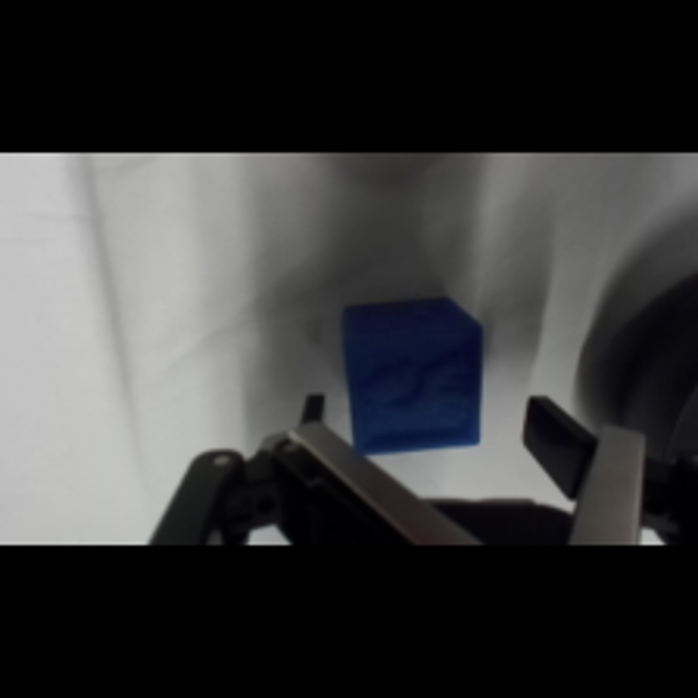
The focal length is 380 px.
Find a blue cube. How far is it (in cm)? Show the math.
Position in the image: (412, 369)
Opposite edges: (350, 382), (481, 369)
Span in pixels = √((481 − 350)² + (382 − 369)²) = 132 px
Physical span ≈ 5.4 cm
Distance from the camera = focal length × physical span / span in pixels = 380 × 5.4 / 132 = 15.5 cm
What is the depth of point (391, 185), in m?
0.18
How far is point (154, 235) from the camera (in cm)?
18.0
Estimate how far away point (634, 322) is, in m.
0.20
